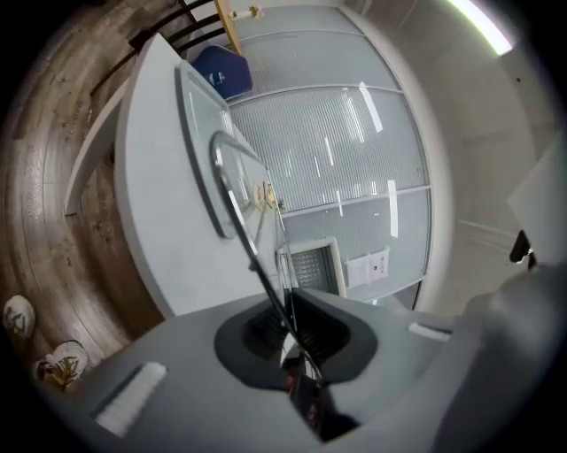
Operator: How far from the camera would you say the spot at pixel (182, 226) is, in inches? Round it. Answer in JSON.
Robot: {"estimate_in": 5}
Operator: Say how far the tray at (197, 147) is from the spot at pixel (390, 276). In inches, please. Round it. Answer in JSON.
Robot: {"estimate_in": 67}
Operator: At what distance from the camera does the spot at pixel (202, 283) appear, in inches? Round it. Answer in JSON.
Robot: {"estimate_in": 5}
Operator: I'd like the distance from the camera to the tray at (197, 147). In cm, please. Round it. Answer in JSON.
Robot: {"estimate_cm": 15}
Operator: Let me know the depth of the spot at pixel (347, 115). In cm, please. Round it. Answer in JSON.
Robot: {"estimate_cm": 89}
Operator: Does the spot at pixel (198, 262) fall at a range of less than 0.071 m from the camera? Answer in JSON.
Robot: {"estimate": false}
